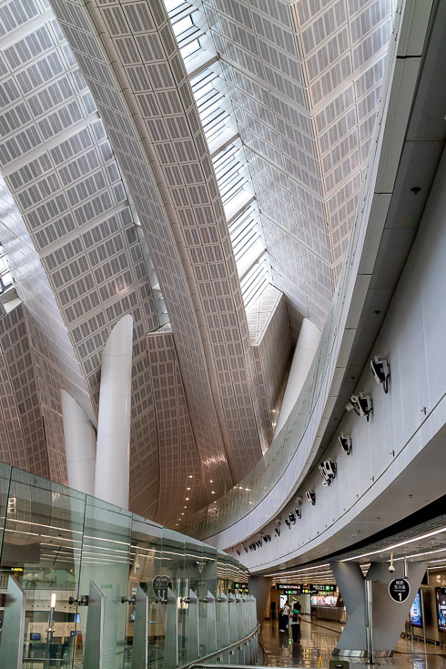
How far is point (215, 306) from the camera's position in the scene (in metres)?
28.2

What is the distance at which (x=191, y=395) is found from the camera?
35.3 m

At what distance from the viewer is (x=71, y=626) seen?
4.57m

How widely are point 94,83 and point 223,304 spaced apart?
1056 centimetres

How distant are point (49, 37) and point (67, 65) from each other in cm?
108

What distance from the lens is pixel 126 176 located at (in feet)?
77.9

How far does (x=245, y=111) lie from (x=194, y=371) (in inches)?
503

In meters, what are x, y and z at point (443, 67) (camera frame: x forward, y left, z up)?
(3.43, -1.12, 1.35)

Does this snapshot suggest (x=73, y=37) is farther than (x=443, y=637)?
No

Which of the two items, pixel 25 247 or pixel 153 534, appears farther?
pixel 25 247

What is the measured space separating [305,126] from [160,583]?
58.0 ft

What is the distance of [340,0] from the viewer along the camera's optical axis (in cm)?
1808

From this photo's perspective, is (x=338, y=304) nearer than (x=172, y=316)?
Yes

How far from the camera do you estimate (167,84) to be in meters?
20.2

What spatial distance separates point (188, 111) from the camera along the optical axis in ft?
69.0

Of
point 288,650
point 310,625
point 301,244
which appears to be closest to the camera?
point 288,650

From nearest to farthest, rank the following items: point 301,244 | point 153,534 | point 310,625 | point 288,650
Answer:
point 153,534 < point 288,650 < point 301,244 < point 310,625

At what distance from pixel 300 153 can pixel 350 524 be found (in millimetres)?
14793

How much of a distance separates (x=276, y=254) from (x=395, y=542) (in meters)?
19.6

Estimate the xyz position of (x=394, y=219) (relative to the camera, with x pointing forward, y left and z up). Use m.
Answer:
(4.87, -1.24, 0.83)

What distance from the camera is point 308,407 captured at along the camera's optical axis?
1312cm

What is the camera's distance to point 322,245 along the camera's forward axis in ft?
85.2

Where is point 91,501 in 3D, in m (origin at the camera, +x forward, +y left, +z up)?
(5.09, 0.99, -1.25)
